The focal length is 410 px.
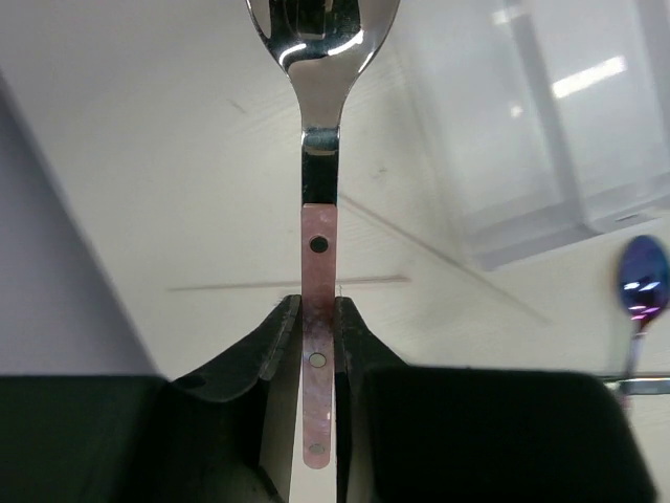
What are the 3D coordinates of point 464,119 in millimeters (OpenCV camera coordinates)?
(104, -107, 317)

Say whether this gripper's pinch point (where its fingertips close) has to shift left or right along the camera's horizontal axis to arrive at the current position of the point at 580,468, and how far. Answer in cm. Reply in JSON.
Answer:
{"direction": "right", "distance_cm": 2.4}

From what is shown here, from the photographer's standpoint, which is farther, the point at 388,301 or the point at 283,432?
the point at 388,301

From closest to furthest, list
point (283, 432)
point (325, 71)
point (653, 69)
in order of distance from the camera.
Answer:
point (283, 432), point (325, 71), point (653, 69)

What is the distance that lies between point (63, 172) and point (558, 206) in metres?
0.44

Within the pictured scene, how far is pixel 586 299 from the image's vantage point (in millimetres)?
346

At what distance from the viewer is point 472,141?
1.052 ft

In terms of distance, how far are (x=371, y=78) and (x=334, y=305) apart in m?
0.25

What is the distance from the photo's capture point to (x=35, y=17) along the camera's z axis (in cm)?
34.4

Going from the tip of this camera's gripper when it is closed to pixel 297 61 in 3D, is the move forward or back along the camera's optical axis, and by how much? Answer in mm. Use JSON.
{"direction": "back", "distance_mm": 31}

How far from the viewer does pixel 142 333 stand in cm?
41.8

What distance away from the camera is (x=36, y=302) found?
372 mm

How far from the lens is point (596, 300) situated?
345 mm

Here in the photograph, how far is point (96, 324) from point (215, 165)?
21.7 cm

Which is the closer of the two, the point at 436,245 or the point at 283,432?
the point at 283,432

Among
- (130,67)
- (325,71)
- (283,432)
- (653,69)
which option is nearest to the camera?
(283,432)

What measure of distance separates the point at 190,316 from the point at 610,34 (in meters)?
0.42

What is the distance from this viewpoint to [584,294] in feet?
1.13

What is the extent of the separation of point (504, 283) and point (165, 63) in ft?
1.12

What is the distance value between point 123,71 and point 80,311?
9.31 inches

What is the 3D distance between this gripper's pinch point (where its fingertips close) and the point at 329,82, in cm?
7.5

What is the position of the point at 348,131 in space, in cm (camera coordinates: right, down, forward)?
(1.4, -10.4, 33.5)

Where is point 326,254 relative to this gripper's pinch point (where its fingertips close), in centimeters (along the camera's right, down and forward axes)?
(0.4, -1.8, -2.3)

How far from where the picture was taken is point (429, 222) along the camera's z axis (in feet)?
1.14

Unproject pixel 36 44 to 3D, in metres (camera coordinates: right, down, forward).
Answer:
(-0.256, -0.185, 0.351)

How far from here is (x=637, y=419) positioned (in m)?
0.37

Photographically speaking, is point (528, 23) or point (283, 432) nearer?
point (283, 432)
